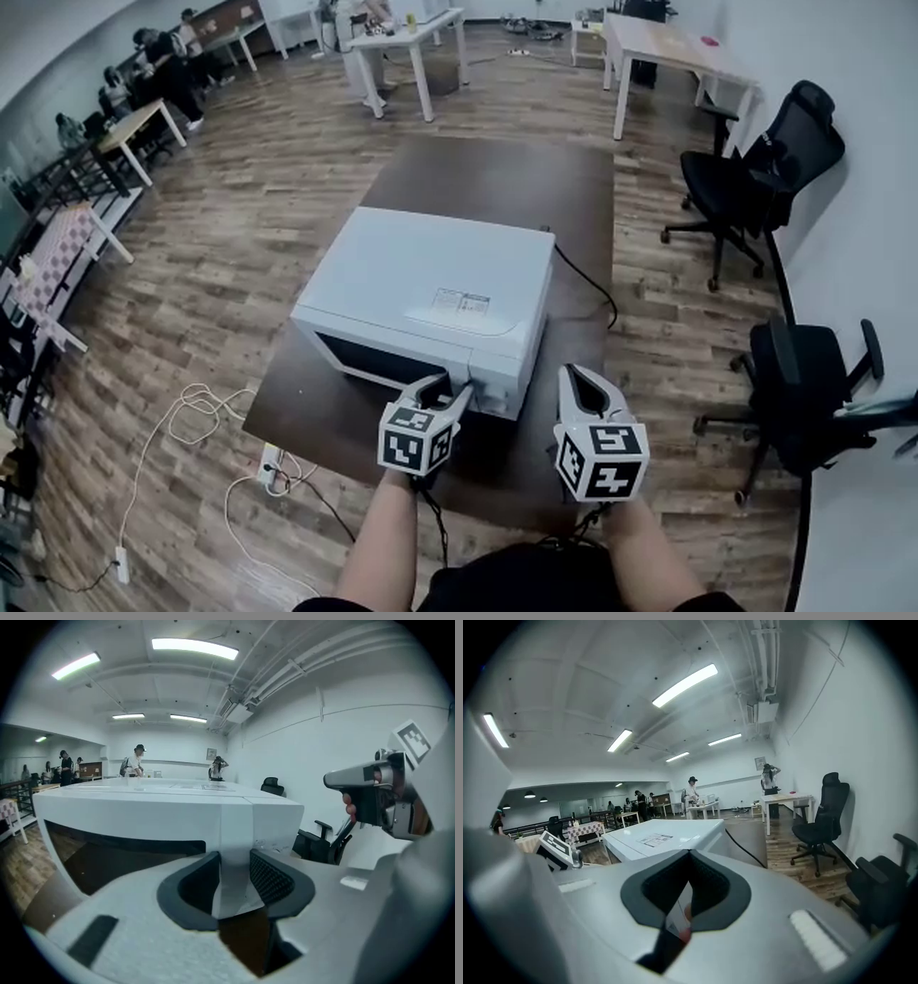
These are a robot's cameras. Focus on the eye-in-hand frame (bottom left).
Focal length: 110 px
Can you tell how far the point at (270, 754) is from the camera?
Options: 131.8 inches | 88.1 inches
88.1 inches
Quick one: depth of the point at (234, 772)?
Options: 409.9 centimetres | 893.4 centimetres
409.9 centimetres
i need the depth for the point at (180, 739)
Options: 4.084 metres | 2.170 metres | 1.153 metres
4.084 metres
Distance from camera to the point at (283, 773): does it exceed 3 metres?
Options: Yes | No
No
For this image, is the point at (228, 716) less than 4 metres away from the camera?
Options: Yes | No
Yes
